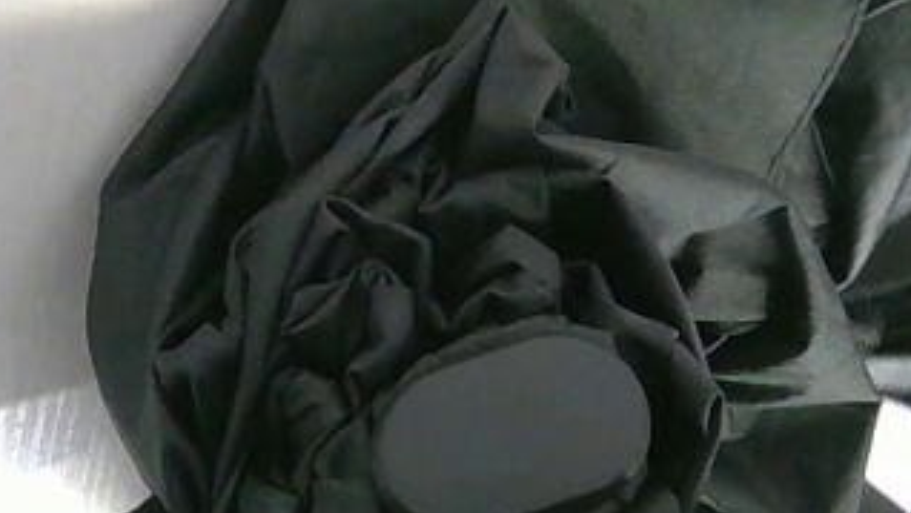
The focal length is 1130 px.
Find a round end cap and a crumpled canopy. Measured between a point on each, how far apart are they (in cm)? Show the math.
Round end cap: pixel (514, 428), depth: about 9.3 cm
Crumpled canopy: pixel (385, 265), depth: about 10.0 cm
Difference in the image plane: about 1.8 cm
Depth difference = 10.0 - 9.3 = 0.7 cm
Total distance = sqrt(difference in the image plane^2 + depth difference^2) = sqrt(1.8^2 + 0.7^2) = 1.9 cm
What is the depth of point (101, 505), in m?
0.155
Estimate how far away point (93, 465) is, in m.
0.148
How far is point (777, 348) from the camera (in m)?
0.136
